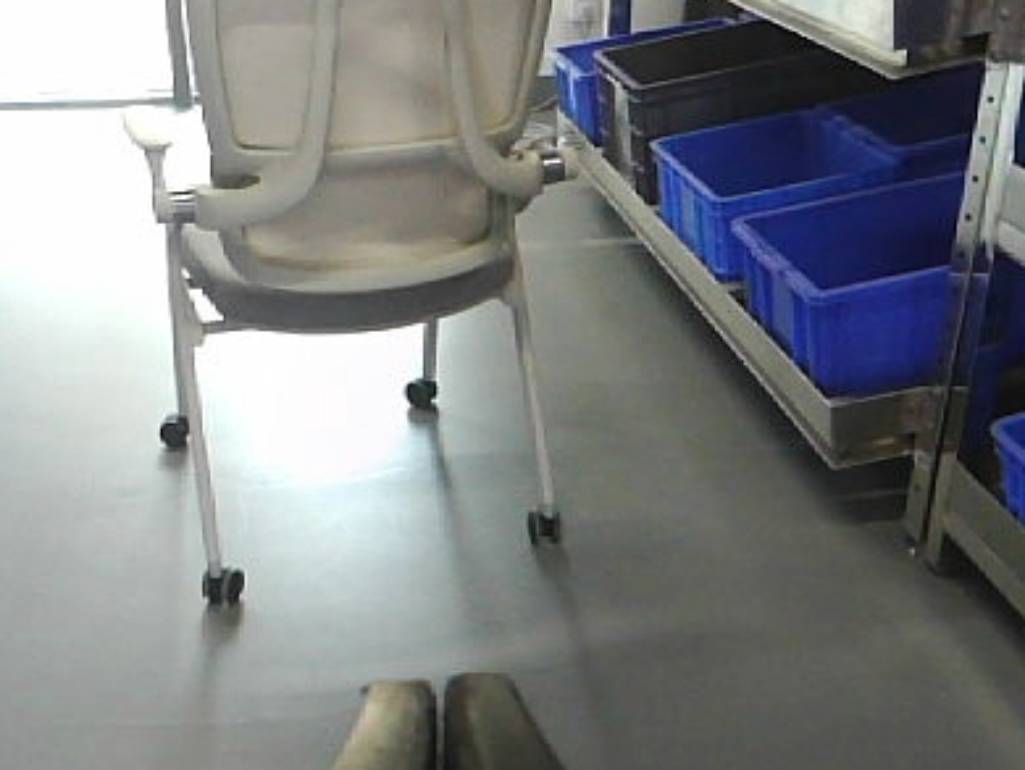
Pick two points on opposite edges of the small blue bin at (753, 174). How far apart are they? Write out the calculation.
Real size ≈ 35.9 cm
Edge pixels: (670, 228), (833, 122)
Size in pixels = √((833 - 670)² + (228 - 122)²) = 194 px
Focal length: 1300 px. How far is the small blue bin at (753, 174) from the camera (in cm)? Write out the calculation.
Distance from the camera = focal length × real size / size in pixels = 1300 × 35.9 / 194 = 240.6 cm
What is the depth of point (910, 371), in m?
1.835
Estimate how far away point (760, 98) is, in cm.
259.5
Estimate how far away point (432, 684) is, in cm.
164.7
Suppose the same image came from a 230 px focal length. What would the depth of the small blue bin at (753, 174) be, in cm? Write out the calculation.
Distance from the camera = focal length × real size / size in pixels = 230 × 35.9 / 194 = 42.6 cm
